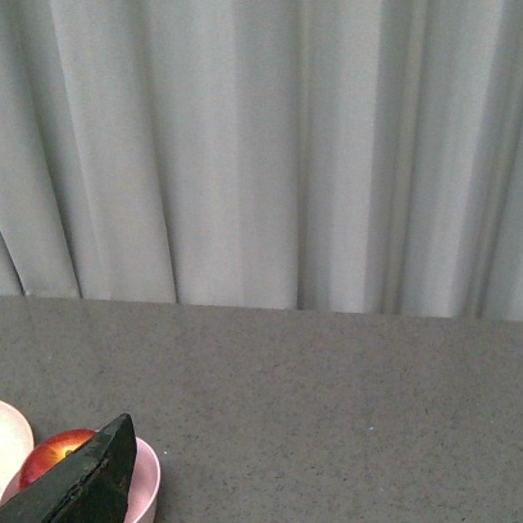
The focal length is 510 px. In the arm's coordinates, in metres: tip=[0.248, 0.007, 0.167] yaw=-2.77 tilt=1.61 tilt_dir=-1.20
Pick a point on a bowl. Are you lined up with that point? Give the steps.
Bowl: pixel (141, 491)
Where the gripper would land if lowered vertically: below the image
Gap right in the image: about -0.140 m
Gap up in the image: about 0.226 m
Image right, in the arm's axes = (cos(yaw), sin(yaw)) = (cos(-2.77), sin(-2.77)) = (-0.932, -0.363)
Image up, in the arm's axes = (-sin(yaw), cos(yaw)) = (0.363, -0.932)
Move = gap right * image right + gap up * image up = -0.140 * (-0.932, -0.363) + 0.226 * (0.363, -0.932) = (0.213, -0.160) m
Target = tip + move = (0.248, 0.007) + (0.213, -0.160) = (0.461, -0.153) m
Length of the move = sqrt(0.213^2 + (-0.160)^2) = 0.266 m
Lined up (within 0.02 m)? 0.266 >= 0.02, so no
